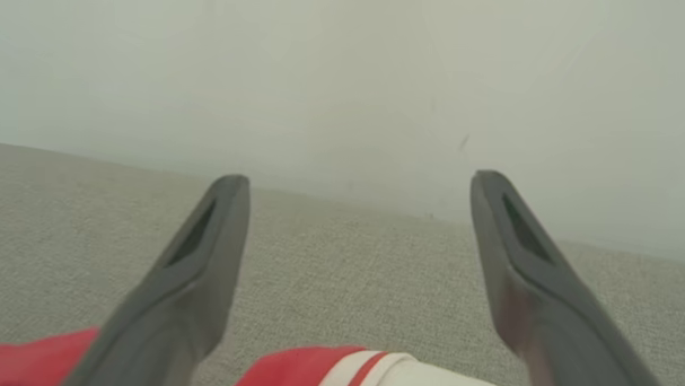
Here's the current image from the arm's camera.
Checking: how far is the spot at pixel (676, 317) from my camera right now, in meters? About 0.296 m.
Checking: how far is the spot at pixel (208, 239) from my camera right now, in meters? About 0.093 m.
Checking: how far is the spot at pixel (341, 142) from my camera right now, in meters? About 0.576 m.
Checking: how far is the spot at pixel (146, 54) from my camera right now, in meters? About 0.639 m.
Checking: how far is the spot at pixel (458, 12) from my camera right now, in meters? About 0.468 m.
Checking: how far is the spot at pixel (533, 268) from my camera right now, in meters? About 0.083 m.
